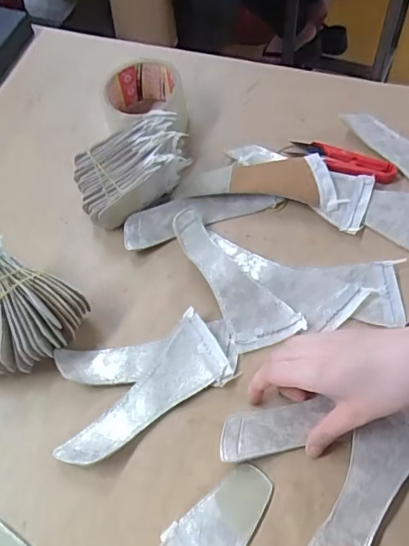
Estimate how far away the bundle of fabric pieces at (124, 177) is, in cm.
49.7
